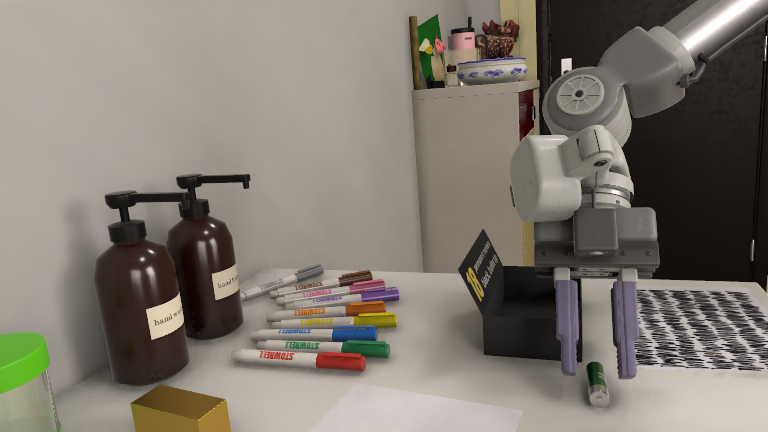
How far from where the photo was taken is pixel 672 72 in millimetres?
471

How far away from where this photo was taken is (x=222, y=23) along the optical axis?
2.535ft

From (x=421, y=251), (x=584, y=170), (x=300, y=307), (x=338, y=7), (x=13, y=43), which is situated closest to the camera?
(x=584, y=170)

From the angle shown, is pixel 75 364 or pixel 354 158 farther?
pixel 354 158

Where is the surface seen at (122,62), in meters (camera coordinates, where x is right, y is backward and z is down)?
(-0.280, -0.602, -0.165)

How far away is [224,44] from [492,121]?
3.191ft

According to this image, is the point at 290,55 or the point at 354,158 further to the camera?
the point at 354,158

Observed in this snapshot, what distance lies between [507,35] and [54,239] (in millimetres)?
2083

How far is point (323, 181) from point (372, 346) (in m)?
0.58

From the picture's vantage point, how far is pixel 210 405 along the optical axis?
0.42 m

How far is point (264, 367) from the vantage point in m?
0.55

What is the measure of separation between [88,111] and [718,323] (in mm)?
663

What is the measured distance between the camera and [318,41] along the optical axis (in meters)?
1.06

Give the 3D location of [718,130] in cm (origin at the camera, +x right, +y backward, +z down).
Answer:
(134.2, -225.2, -34.3)

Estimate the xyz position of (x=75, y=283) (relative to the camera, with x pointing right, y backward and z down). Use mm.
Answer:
(-299, -545, 65)

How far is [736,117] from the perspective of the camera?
2.22 meters

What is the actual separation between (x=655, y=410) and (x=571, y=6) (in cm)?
222.0

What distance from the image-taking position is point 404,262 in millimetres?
1580

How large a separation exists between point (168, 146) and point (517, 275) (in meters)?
0.44

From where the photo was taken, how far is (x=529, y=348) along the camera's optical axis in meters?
0.52

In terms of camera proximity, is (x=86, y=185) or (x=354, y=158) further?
(x=354, y=158)

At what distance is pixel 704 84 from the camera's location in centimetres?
223.1

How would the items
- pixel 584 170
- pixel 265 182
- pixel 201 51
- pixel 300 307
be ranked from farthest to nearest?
1. pixel 265 182
2. pixel 201 51
3. pixel 300 307
4. pixel 584 170
